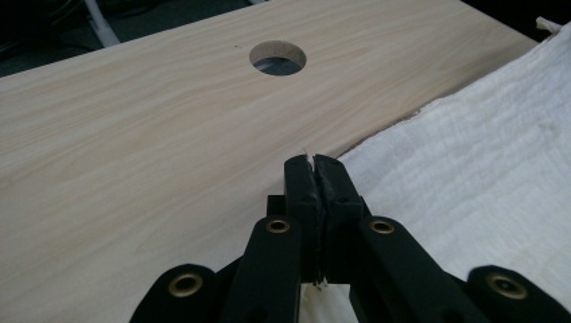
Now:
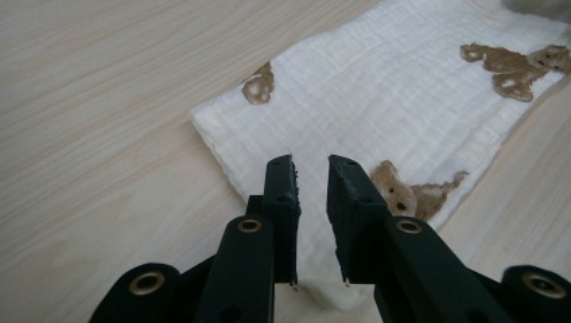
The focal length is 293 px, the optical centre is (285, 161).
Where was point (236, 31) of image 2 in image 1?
hidden
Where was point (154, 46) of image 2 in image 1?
hidden
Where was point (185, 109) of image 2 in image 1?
out of view
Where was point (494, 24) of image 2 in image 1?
out of view
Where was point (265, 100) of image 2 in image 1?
out of view
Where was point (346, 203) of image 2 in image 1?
on the gripper
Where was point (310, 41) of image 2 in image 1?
hidden
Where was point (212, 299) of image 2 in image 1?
on the gripper
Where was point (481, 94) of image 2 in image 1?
out of view
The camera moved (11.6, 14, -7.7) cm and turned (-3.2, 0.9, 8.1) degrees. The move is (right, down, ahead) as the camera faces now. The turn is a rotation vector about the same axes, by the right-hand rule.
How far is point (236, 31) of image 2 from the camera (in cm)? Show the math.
Same point in image 1: hidden, so can't triangulate
Estimated depth ≈ 24.5 cm
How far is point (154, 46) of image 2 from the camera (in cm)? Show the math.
Same point in image 1: hidden, so can't triangulate
Estimated depth ≈ 23.5 cm
